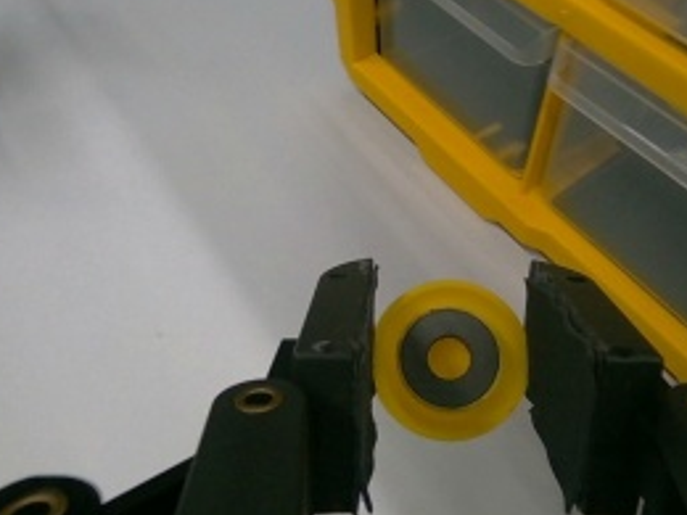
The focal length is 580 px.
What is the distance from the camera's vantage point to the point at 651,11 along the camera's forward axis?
15.9 cm

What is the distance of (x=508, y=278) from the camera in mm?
256

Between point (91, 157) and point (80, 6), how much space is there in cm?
14.8

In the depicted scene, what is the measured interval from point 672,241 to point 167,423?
0.672 feet

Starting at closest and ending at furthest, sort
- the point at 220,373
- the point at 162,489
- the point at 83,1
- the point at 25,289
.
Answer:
the point at 162,489 < the point at 220,373 < the point at 25,289 < the point at 83,1

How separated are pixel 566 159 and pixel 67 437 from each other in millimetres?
227

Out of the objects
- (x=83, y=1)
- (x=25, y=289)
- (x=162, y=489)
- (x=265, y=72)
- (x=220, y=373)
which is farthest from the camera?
(x=83, y=1)

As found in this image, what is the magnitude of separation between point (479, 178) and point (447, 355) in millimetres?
187

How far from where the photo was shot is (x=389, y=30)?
11.45 inches

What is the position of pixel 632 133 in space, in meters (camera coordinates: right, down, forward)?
(0.090, -0.039, 0.172)

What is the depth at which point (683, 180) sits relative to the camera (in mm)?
163

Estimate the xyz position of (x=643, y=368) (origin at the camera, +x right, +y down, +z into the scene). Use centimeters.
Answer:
(3.5, 1.3, 6.3)

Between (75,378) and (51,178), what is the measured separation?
0.121 metres

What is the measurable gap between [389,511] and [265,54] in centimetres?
27.4

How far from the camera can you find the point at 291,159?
30.9cm

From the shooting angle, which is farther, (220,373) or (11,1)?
(11,1)

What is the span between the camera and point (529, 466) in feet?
0.691

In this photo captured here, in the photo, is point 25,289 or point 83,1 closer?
point 25,289

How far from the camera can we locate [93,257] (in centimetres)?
28.4

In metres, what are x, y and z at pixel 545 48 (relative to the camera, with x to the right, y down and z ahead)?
(0.070, -0.072, 0.193)

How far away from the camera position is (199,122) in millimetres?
331

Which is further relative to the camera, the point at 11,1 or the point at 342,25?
the point at 11,1

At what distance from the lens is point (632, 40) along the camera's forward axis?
164mm
